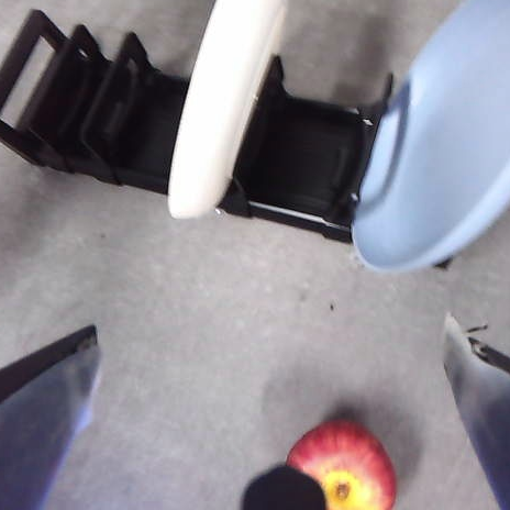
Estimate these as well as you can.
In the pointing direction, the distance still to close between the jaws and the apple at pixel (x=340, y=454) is 118 mm.
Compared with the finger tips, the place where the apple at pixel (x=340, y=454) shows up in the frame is lower.
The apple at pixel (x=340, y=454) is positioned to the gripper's right.
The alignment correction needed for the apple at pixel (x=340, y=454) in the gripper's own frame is 38 mm to the right and 154 mm down.
